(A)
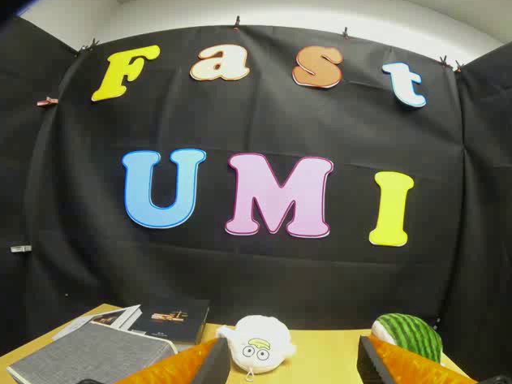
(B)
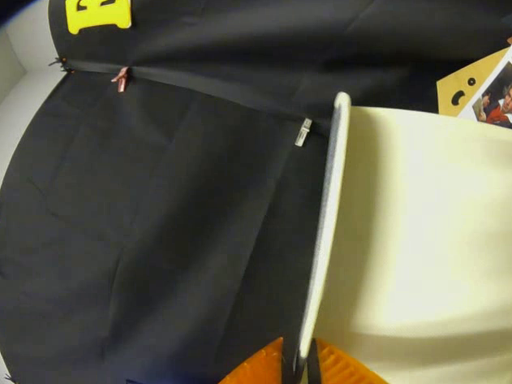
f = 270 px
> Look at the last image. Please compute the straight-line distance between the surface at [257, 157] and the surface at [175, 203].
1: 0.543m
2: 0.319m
2
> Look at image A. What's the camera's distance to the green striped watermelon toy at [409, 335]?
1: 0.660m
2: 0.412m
2
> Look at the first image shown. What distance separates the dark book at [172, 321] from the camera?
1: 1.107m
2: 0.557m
2
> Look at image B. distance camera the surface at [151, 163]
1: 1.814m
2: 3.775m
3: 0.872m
3
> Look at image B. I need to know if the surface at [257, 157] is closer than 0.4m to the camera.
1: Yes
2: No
2
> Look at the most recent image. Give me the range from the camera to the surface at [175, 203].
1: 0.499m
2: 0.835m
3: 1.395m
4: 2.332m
2
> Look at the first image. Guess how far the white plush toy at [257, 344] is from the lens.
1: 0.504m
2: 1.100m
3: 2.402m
1
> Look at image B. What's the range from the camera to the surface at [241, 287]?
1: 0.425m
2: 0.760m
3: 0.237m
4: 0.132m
2
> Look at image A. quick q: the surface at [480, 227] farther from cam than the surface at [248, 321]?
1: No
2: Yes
2
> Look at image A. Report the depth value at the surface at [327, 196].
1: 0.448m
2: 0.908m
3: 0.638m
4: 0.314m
2
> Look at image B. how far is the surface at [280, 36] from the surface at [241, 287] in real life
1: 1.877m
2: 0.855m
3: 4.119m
2
